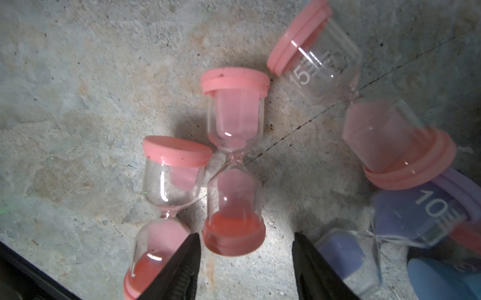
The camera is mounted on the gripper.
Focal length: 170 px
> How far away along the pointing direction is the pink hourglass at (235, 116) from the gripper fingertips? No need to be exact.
Something like 0.03m.
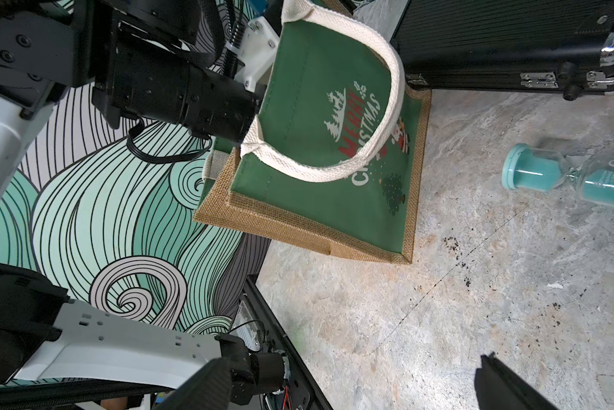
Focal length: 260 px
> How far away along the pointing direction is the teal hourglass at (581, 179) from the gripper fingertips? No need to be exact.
Something like 0.16m.
